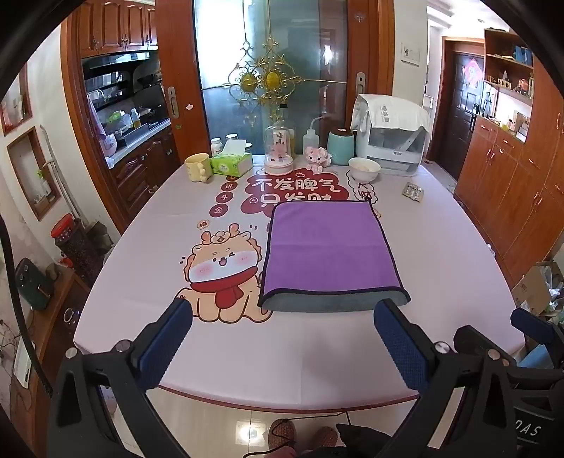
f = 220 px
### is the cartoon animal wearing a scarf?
yes, a red one

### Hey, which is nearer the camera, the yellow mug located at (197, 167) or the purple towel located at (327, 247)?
purple towel

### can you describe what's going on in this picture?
a purple cloth with a dark edge lies flat on a pale pink surface printed with a cartoon animal in a red scarf. a row of household items, including a tissue box, a white bowl and a glass dome, sits along the back. black gripper fingers reach in from both sides, with wooden cabinets and a glass sliding door in the background.

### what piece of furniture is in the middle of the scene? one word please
table

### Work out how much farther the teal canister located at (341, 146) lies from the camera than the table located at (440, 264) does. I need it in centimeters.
31.1

